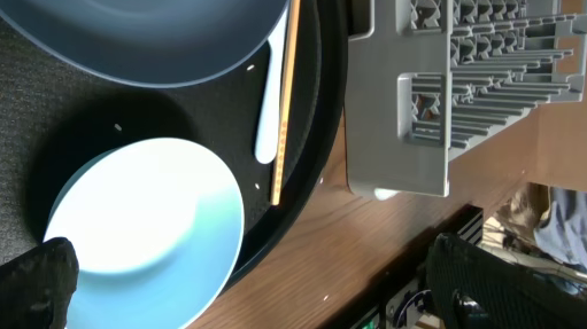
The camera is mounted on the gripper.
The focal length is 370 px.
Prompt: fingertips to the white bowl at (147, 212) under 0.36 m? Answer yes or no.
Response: Yes

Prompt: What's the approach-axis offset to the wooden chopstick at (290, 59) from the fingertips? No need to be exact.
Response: The wooden chopstick at (290, 59): 9 in.

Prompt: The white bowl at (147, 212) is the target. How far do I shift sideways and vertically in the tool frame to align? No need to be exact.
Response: It's 3 in to the left and 4 in down.

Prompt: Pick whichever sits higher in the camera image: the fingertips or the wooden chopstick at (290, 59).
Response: In the camera image, the wooden chopstick at (290, 59) appears higher than the fingertips.

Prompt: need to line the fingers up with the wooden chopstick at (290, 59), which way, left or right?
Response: The answer is right.

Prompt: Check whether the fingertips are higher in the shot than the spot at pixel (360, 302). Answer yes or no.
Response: Yes.

